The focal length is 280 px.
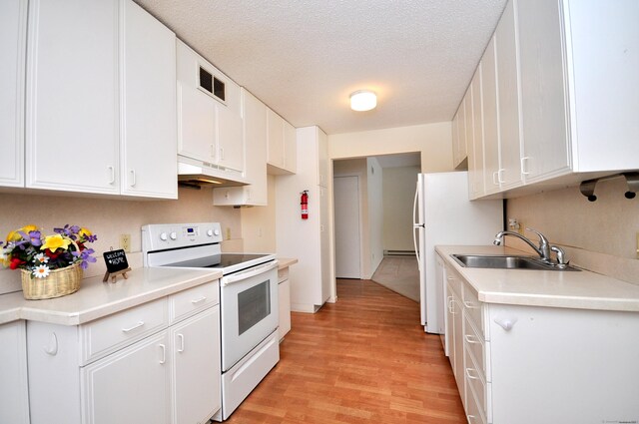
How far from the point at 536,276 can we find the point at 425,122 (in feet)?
8.42

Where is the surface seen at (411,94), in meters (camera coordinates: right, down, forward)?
(0.88, -1.13, 2.63)

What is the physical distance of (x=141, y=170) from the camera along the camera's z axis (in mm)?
1492

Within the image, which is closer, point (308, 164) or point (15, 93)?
point (15, 93)

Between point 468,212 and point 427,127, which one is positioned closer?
point 468,212

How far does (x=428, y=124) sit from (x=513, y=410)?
10.3 feet

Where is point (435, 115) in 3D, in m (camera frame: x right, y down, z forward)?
(1.35, -1.12, 3.19)

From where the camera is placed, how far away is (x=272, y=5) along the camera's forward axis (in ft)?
4.98

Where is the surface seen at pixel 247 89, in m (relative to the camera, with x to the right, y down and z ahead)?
(-0.66, -1.13, 2.53)

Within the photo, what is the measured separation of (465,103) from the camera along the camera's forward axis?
8.51ft

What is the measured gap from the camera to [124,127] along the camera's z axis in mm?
1403

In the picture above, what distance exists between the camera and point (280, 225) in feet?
12.0

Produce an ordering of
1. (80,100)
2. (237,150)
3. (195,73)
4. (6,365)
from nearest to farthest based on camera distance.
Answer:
(6,365), (80,100), (195,73), (237,150)

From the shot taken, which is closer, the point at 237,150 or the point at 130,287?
the point at 130,287

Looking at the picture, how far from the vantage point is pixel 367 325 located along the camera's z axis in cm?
300

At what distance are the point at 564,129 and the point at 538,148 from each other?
0.21 meters

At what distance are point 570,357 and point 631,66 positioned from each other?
104 centimetres

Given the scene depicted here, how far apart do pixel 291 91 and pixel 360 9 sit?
3.72ft

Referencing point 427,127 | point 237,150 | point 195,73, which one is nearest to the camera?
point 195,73

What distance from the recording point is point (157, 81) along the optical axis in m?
1.60

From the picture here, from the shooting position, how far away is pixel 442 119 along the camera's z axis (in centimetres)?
334

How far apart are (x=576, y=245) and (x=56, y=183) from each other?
2.60m

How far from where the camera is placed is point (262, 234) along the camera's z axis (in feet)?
10.9
